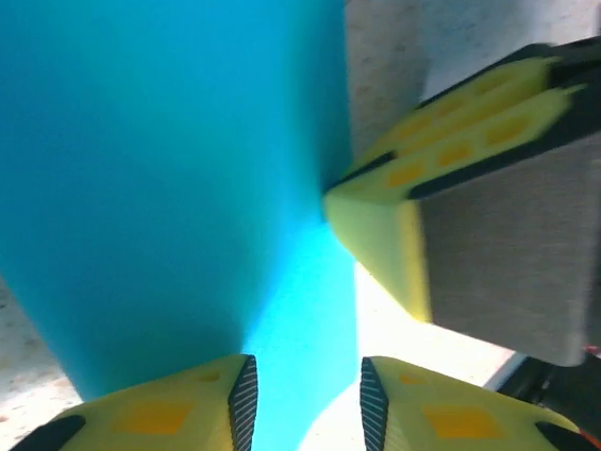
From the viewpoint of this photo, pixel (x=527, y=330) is 9.2 centimeters away.
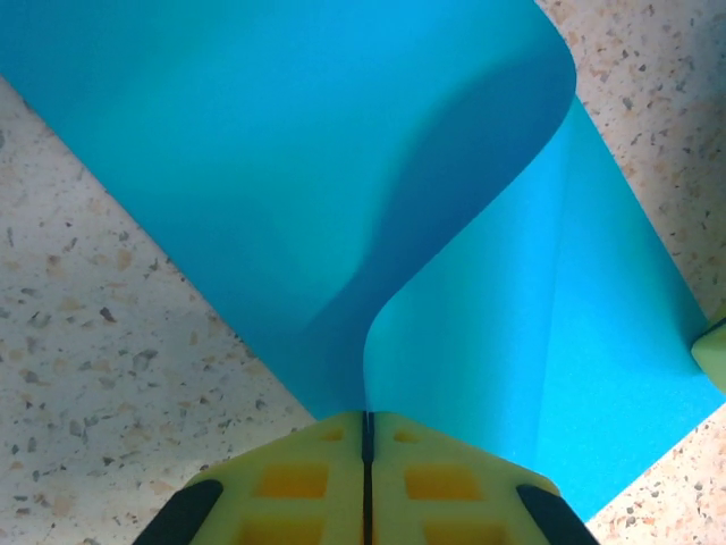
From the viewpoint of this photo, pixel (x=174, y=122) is 8.9 centimeters away.
